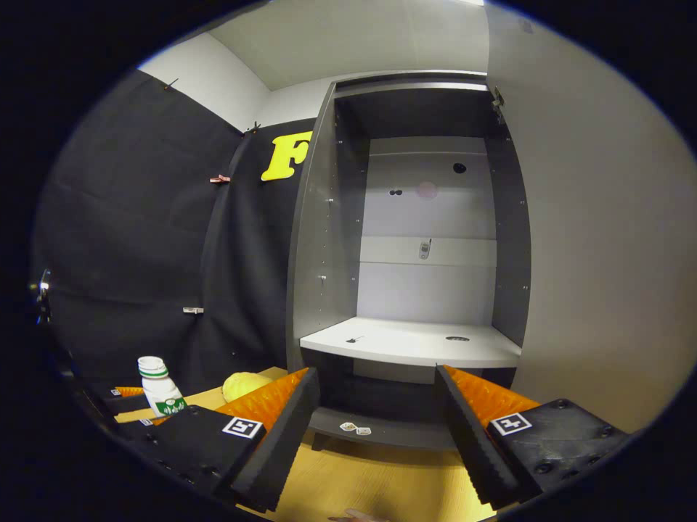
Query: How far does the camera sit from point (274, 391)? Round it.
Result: about 4 in
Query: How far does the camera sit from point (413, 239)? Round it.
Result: about 21 in
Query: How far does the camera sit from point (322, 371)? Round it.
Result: about 16 in
